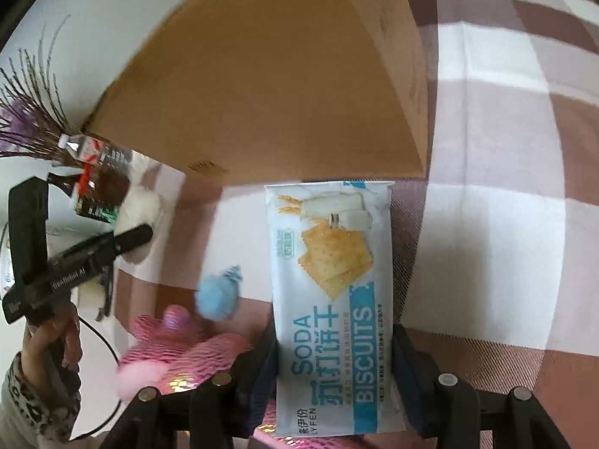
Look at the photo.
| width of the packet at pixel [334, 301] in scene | 5.0cm. |
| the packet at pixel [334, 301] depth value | 10.5cm. |
